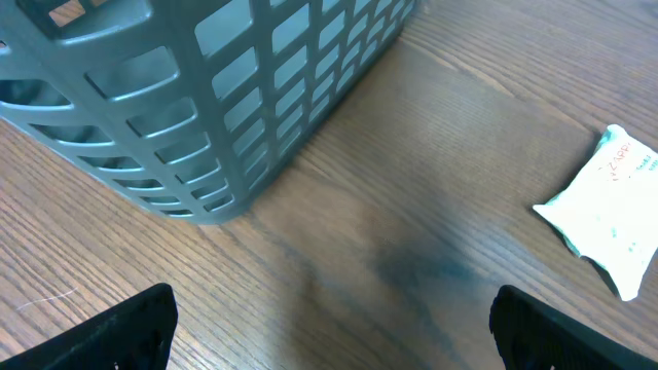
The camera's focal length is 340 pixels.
- How do pixel x=624, y=91 and pixel x=4, y=108 compare, which is closer to the camera?
= pixel x=4, y=108
- Give the range difference of pixel x=502, y=245 relative to pixel x=163, y=300. (in centimeters) Number only.
= 15.3
- Determine whether pixel x=348, y=345 is positioned at a distance of less than 40 centimeters from the camera. Reply YES or NO.
= YES
- How far is pixel x=348, y=345 located from pixel x=163, y=300 (centimeters)? Number only.
= 14.8
- which one closer to camera, pixel x=306, y=154 or pixel x=112, y=150?
= pixel x=112, y=150
- how far is it pixel x=624, y=91 to pixel x=502, y=245
(in centimeters) Number only.
= 23.3
